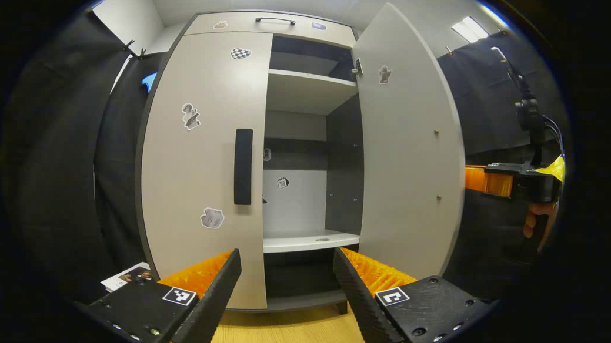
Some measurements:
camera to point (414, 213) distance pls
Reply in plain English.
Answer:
Depth: 267 mm.
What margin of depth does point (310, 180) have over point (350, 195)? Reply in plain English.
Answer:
Around 177 mm, I think.
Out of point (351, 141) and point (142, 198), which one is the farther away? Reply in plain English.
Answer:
I'd go with point (351, 141).
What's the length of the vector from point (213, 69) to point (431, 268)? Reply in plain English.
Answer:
Roughly 580 mm in a straight line.
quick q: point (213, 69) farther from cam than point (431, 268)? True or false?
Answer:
True.
